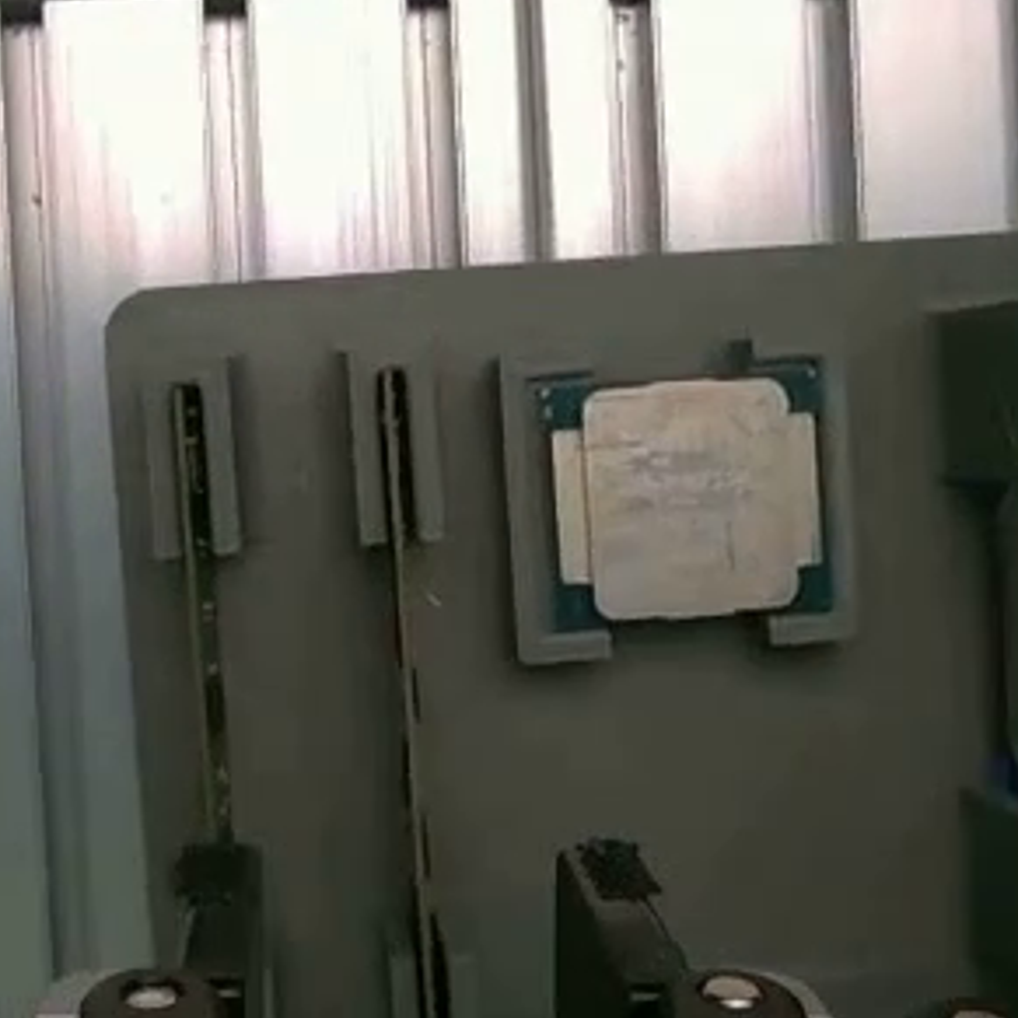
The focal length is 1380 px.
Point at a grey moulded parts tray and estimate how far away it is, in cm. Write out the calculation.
Pixel: (788, 753)
Edge pixels: (146, 785), (998, 729)
Size in the image = sqrt((998 - 146)^2 + (785 - 729)^2) = 854 px
Actual size: about 16.6 cm
Depth = focal length * actual size / size in the image = 1380 * 16.6 / 854 = 26.8 cm
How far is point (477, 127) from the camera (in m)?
0.270
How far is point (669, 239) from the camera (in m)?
0.270
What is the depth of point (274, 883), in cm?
26.4
